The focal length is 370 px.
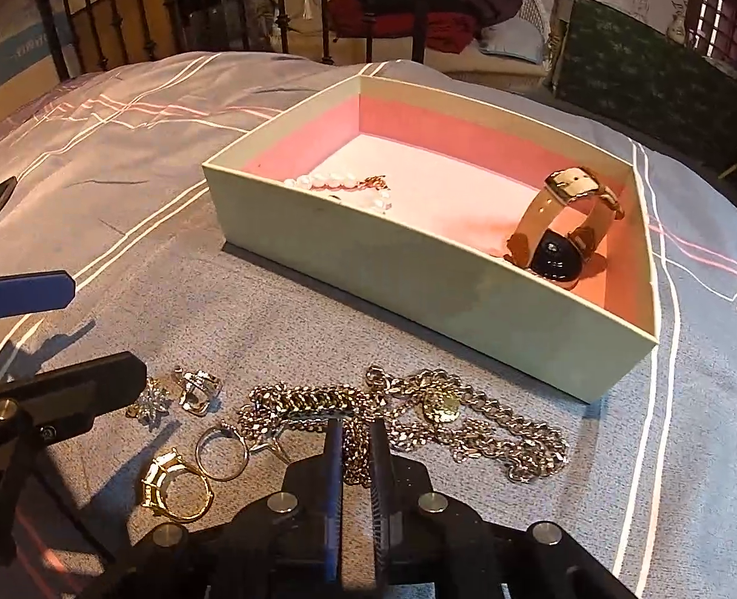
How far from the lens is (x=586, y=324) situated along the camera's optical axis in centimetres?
11.0

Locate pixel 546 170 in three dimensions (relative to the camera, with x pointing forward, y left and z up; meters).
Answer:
(0.217, -0.117, 0.087)

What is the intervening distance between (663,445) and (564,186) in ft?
0.410

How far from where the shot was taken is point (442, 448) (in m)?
0.121

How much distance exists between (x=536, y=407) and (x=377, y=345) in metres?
0.069

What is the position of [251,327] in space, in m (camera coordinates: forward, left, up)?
(0.151, 0.049, -0.011)

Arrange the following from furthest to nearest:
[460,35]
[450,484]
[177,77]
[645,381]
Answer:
[460,35], [177,77], [645,381], [450,484]

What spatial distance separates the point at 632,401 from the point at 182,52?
1289mm

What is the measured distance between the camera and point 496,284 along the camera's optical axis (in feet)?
0.394

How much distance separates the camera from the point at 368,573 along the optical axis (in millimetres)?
91

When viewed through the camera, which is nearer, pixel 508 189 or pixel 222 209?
pixel 222 209

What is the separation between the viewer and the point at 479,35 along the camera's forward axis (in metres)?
1.187

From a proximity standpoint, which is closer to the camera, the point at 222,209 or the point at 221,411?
the point at 221,411

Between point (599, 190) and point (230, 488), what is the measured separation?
193 millimetres

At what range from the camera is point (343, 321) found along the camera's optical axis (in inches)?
6.11

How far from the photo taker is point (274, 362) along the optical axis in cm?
14.0

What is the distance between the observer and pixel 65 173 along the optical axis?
0.274 metres

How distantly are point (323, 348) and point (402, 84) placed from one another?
0.189 m

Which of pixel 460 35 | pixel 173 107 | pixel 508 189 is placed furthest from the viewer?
pixel 460 35

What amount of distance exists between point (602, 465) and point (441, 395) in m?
0.074

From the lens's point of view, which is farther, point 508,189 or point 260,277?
point 508,189

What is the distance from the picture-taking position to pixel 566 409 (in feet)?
0.436

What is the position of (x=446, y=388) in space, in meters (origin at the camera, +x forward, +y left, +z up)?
(0.137, -0.030, -0.034)
